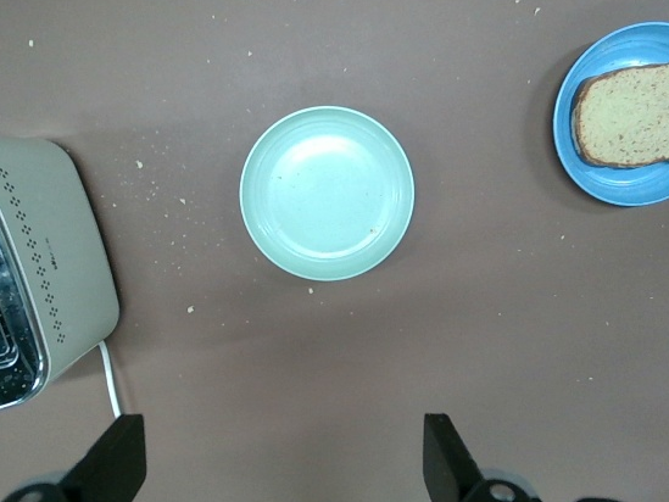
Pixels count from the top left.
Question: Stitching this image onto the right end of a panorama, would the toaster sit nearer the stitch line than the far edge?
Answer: yes

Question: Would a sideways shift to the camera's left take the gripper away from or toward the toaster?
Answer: toward

